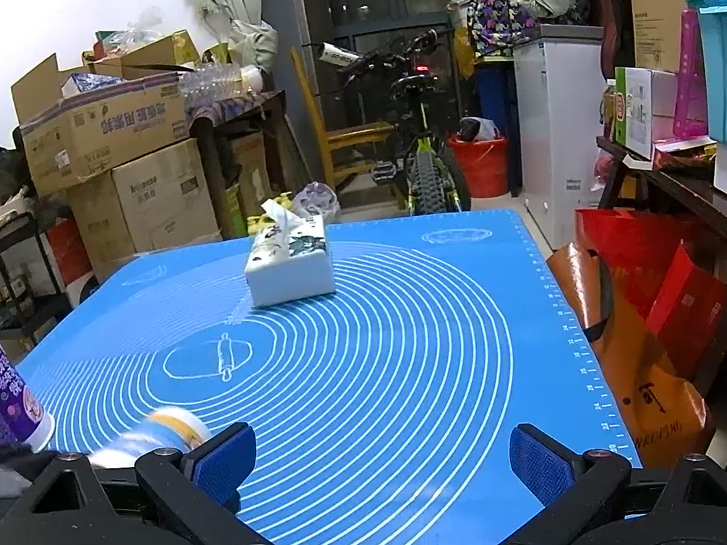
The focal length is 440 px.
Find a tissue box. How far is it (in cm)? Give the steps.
Location: (288, 266)
Edges: (245, 270), (329, 252)
Size in pixels = sqrt((329 - 245)^2 + (270 - 252)^2) = 86 px
Physical size ≈ 8.9 cm
Depth = focal length * physical size / size in pixels = 440 * 8.9 / 86 = 45.5 cm
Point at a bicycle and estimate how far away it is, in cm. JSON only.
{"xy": [431, 184], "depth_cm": 81.0}
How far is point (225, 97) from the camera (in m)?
1.309
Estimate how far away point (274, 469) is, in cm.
25.9
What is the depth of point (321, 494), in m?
0.239
